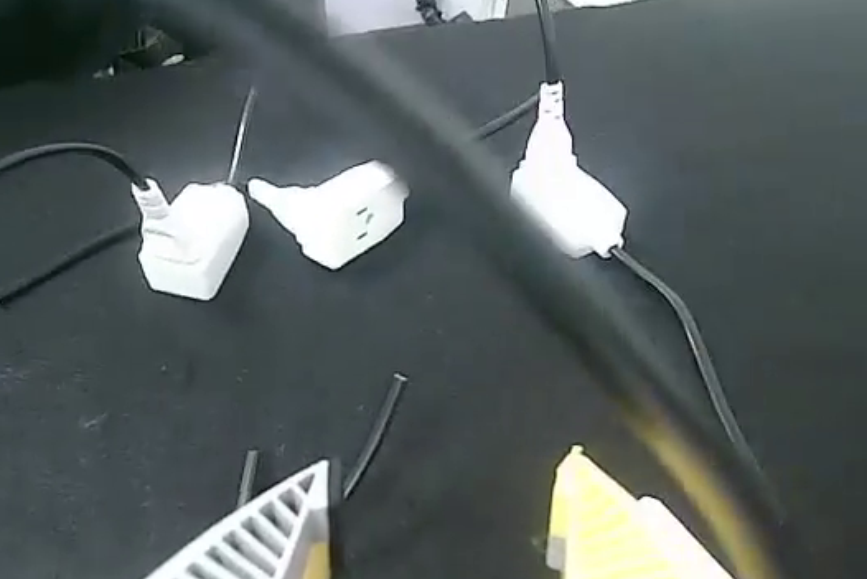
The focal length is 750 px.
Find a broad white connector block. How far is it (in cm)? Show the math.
Pixel: (337, 218)
Endpoints: (326, 181), (339, 266)
Size in pixels = √((339 − 326)² + (266 − 181)²) = 86 px
Physical size ≈ 3.6 cm
Depth = focal length × physical size / size in pixels = 750 × 3.6 / 86 = 31.4 cm
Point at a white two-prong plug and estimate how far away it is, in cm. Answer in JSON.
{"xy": [567, 202], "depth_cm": 32.8}
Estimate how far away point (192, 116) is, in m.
0.404
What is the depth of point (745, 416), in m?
0.281
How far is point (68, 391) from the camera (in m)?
0.284
